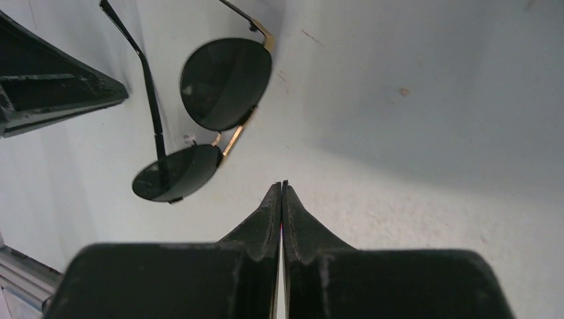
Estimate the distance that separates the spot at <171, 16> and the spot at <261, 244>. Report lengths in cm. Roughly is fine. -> 19 cm
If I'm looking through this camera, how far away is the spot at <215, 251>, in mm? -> 33 mm
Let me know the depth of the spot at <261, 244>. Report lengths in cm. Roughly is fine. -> 7 cm
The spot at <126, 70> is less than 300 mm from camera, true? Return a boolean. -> true
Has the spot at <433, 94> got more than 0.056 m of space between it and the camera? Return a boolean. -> true
